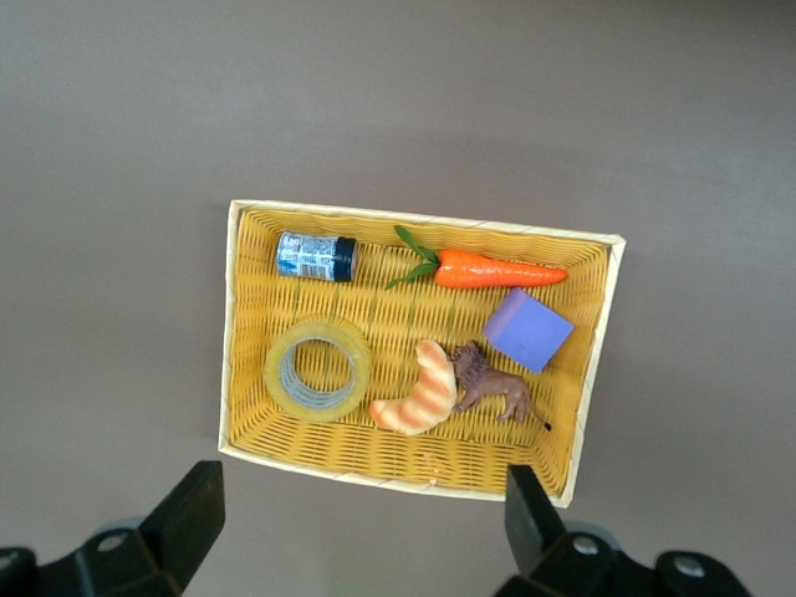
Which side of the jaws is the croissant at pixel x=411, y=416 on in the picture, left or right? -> Right.
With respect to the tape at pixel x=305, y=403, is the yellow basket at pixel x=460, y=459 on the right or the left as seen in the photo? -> Right.
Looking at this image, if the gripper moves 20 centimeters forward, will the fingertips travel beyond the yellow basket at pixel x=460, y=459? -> No.
